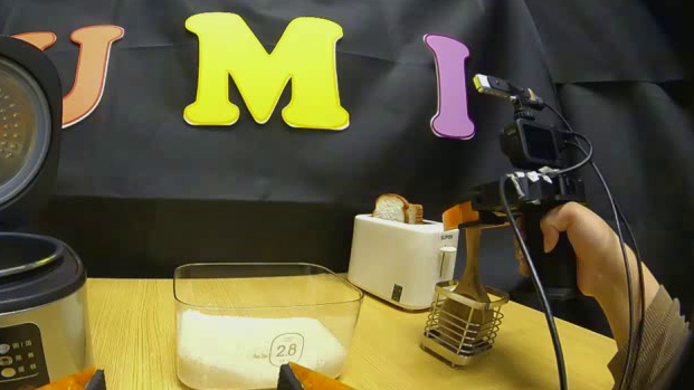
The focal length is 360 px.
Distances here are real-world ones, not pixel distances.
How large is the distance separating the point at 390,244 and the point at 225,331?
394 millimetres

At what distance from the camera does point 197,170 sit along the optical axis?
0.608 meters

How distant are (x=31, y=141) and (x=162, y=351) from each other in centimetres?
30.9

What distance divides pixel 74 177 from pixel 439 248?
26.18 inches

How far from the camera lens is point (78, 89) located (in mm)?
518

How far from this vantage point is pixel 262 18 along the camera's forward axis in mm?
657

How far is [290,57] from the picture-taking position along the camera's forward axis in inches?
26.50

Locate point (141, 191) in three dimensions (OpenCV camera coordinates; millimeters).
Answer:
(-367, -12, 560)

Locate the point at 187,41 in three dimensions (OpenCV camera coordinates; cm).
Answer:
(-28.7, -36.3, 60.6)

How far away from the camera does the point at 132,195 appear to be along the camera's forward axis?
55.2 centimetres

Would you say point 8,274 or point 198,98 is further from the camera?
point 198,98

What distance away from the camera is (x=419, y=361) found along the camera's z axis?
15.20 inches

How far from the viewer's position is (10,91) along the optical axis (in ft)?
0.706

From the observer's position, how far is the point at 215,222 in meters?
0.625

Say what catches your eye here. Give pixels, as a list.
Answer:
- clear rice container [267, 319]

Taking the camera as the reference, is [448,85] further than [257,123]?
Yes

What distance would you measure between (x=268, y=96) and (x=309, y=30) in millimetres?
202

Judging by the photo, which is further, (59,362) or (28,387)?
(59,362)
